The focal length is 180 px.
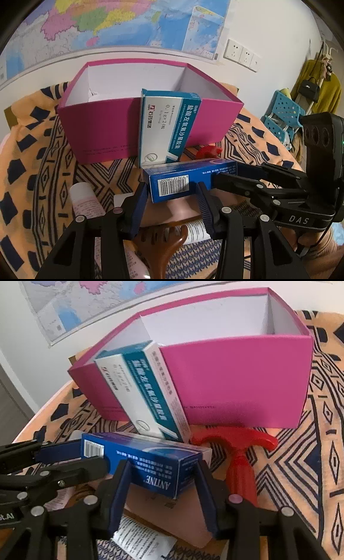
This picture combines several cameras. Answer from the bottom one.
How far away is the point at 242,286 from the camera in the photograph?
277mm

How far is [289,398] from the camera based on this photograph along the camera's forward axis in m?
0.14

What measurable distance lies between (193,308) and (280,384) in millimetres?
271

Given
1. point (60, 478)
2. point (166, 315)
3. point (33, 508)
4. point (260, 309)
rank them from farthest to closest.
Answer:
point (166, 315)
point (260, 309)
point (60, 478)
point (33, 508)

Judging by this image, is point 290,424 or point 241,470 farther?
point 290,424

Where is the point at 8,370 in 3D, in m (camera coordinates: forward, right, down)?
(0.903, -1.190, -0.370)

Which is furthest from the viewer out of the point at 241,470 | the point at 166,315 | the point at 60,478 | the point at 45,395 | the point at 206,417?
the point at 45,395

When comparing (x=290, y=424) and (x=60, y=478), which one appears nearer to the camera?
(x=60, y=478)

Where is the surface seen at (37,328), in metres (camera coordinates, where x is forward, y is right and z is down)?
(0.558, -0.578, -0.402)

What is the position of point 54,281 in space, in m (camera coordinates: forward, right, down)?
(0.370, -0.379, -0.462)

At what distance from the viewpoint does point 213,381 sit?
161mm

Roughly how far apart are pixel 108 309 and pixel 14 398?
1.16m

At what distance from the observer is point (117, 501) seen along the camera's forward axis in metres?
0.08

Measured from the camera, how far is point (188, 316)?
336 mm

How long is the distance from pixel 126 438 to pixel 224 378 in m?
0.10

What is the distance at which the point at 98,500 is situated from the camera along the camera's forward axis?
0.07 meters

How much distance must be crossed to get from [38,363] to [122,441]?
945mm

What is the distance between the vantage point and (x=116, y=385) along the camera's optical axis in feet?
0.58

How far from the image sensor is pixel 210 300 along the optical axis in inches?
11.56

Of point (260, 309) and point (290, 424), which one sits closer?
point (290, 424)

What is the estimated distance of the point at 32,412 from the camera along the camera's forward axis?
114.7 centimetres

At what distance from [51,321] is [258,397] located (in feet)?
2.41

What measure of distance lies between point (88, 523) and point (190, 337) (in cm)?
39.3
